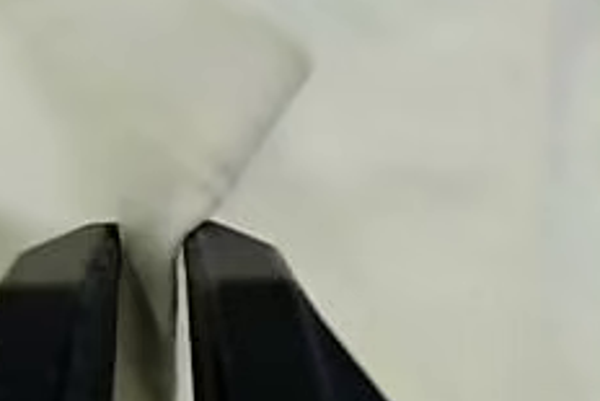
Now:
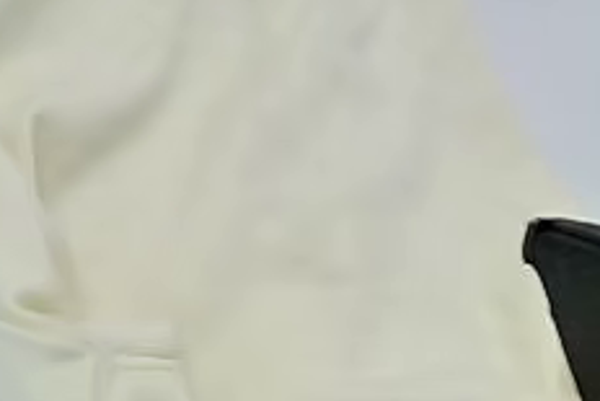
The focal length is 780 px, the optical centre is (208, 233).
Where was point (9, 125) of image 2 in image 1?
out of view
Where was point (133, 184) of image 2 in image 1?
out of view
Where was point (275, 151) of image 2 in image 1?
out of view
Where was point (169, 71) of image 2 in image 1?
out of view
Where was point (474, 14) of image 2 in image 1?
out of view
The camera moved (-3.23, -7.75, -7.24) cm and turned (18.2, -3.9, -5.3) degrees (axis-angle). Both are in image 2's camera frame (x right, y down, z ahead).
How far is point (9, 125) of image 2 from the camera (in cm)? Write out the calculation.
Match in image 1: out of view, so can't triangulate
Depth by eye ≈ 24.5 cm
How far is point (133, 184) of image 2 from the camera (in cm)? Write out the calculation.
Match in image 1: out of view, so can't triangulate
Depth by eye ≈ 25.5 cm
